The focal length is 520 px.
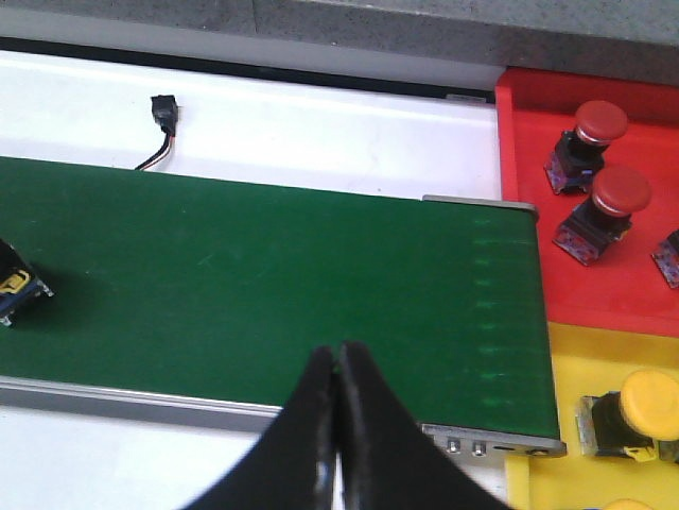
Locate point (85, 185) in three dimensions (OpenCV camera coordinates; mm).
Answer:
(-168, -38, 353)

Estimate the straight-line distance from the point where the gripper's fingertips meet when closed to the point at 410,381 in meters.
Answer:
0.185

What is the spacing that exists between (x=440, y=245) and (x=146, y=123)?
0.977ft

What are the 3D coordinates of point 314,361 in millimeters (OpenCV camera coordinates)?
(-4, 23, 102)

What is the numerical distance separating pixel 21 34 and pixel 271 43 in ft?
0.823

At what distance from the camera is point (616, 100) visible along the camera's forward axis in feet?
1.534

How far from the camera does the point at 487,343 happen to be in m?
0.305

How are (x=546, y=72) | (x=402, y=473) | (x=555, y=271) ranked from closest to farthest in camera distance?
(x=402, y=473) < (x=555, y=271) < (x=546, y=72)

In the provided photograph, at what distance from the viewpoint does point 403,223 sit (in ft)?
1.133

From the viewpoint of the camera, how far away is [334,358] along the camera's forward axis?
104mm

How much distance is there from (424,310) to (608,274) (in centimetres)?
18.2

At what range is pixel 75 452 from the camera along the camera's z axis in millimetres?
333

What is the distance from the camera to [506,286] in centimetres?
32.4

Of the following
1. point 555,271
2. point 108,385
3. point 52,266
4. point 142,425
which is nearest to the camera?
point 108,385

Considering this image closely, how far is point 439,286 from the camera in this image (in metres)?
0.323

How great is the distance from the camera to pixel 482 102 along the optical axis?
1.652 ft

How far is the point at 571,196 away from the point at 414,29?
0.627 ft

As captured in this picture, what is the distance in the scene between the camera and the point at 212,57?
510mm

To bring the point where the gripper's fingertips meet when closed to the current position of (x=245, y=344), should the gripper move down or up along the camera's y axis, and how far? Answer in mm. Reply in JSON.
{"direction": "down", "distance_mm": 27}

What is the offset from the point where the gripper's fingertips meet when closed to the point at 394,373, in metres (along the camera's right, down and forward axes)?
(0.030, 0.041, 0.178)

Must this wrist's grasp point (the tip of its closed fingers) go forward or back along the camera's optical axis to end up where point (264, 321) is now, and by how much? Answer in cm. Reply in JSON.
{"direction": "forward", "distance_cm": 19.2}

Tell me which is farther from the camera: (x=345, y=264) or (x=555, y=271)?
(x=555, y=271)

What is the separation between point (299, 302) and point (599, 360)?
0.218 metres

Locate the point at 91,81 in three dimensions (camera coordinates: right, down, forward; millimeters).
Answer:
(-233, -154, 502)

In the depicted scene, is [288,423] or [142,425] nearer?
[288,423]

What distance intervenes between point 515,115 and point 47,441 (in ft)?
1.499
